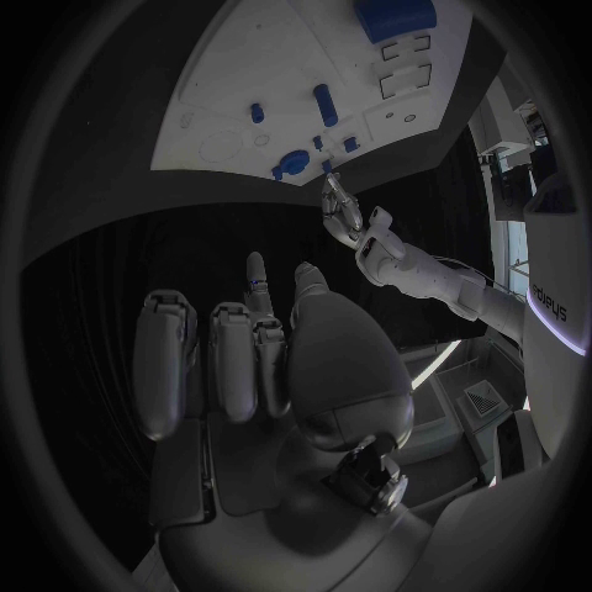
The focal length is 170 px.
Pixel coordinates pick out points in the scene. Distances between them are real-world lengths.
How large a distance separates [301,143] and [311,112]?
0.084 metres

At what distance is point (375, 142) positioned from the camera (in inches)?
10.61

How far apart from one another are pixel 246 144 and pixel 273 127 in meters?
0.046

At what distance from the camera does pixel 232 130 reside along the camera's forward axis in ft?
0.534

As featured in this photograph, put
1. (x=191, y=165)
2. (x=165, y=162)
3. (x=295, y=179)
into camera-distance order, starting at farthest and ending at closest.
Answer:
(x=295, y=179)
(x=191, y=165)
(x=165, y=162)

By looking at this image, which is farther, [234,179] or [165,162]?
[234,179]

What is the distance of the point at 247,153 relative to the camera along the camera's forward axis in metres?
0.224

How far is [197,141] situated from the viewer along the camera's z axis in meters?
0.154

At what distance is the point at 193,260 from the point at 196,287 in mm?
105

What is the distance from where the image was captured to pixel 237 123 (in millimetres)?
156

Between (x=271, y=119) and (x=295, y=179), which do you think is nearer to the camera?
(x=271, y=119)

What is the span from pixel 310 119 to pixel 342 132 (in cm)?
7.1

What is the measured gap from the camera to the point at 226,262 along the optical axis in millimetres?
760

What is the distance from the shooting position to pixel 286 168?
11.32 inches

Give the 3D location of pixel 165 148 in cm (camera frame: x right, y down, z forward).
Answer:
(-15.8, -14.7, 13.7)

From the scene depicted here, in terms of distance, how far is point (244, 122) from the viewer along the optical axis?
159mm

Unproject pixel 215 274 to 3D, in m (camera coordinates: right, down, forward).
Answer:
(-0.373, -0.082, 0.743)

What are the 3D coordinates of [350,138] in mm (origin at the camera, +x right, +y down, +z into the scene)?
(108, -233, 242)

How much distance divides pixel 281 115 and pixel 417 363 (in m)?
2.627

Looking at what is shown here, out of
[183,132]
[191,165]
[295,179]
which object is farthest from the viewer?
[295,179]

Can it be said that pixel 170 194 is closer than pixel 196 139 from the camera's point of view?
No

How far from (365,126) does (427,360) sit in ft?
8.520

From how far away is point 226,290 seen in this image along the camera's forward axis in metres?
0.781
